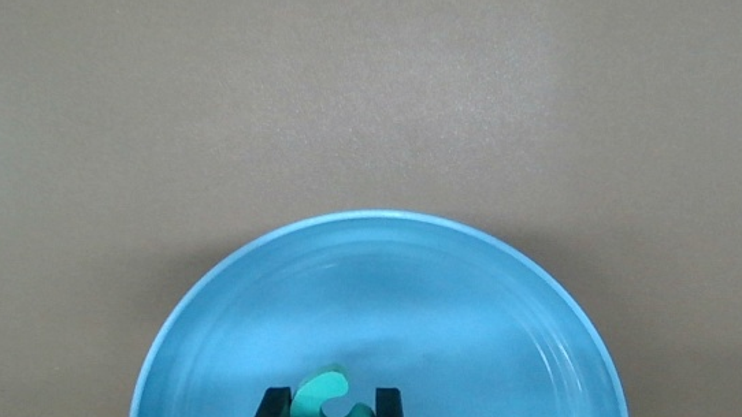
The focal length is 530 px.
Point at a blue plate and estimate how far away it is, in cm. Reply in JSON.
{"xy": [416, 301], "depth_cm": 22.0}
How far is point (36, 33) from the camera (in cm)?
22.3
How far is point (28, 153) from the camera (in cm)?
22.6
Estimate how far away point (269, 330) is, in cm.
22.2
